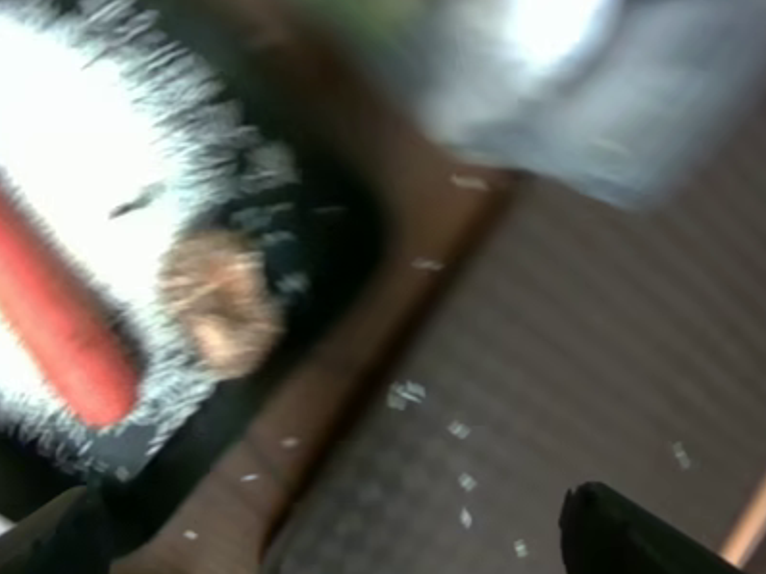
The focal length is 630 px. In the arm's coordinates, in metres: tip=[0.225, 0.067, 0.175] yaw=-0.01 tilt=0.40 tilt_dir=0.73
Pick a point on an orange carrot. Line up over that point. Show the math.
Orange carrot: at (49, 307)
Where the gripper would land: (208, 300)
Offset right in the picture ≈ -0.060 m
Offset up in the picture ≈ 0.000 m
Picture right, in the arm's axes = (cos(yaw), sin(yaw)) = (cos(-0.01), sin(-0.01)) = (1.000, -0.010)
Picture up, in the arm's axes = (-sin(yaw), cos(yaw)) = (0.010, 1.000)
Move = offset right * picture right + offset up * picture up = -0.060 * (1.000, -0.010) + 0.000 * (0.010, 1.000) = (-0.060, 0.001) m
Target = tip + move = (0.225, 0.067) + (-0.060, 0.001) = (0.165, 0.068) m
Length of the move = sqrt((-0.060)^2 + 0.001^2) = 0.060 m
Lined up already (within 0.02 m)? 0.060 >= 0.02, so no
